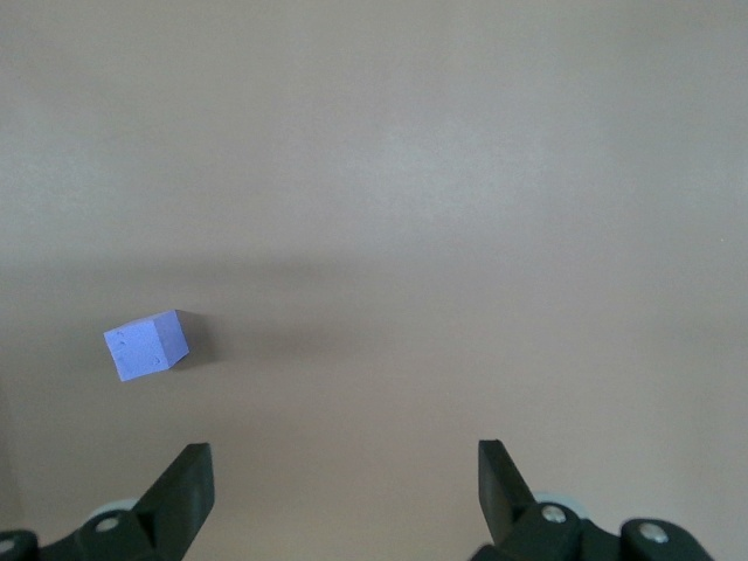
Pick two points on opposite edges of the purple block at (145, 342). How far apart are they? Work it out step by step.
True size: about 6.2 cm
Edges: (138, 319), (155, 370)
Apparent size = sqrt((155 - 138)^2 + (370 - 319)^2) = 54 px
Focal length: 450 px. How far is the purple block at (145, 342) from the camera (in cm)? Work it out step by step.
Depth = focal length * true size / apparent size = 450 * 6.2 / 54 = 51.7 cm
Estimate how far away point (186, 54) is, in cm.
52.7
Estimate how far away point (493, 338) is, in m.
0.596
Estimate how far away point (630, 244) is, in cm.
58.3
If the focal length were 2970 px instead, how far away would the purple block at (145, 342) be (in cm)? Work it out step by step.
Depth = focal length * true size / apparent size = 2970 * 6.2 / 54 = 341.0 cm
